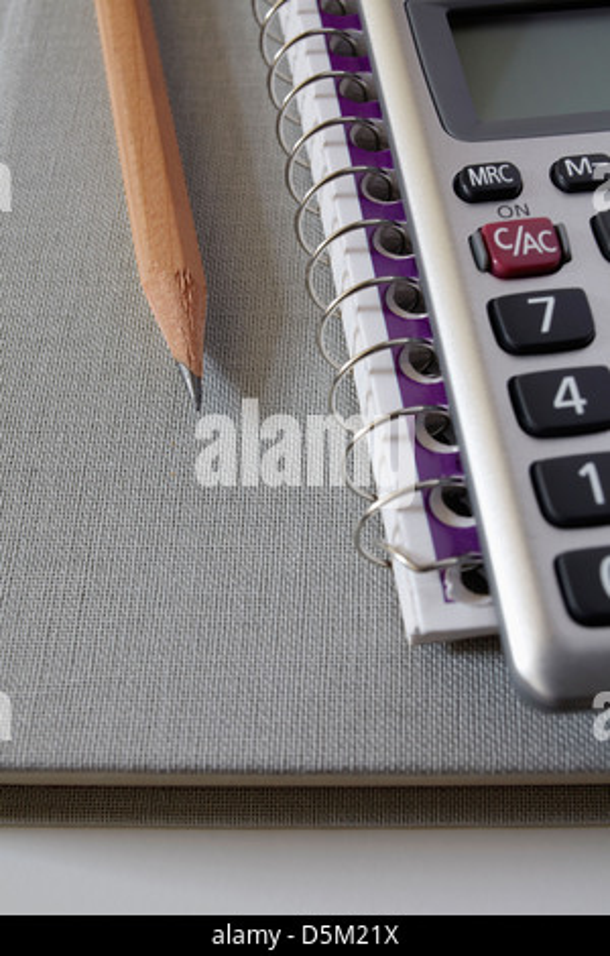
Longest side of the black calculator key seen at x=543, y=322 — how long? Report lengths in meters. Leave out the unit.
0.013
In this picture, how far from the camera is the black calculator key seen at x=543, y=322? Report lengths in meters. Leave out the unit.
0.218
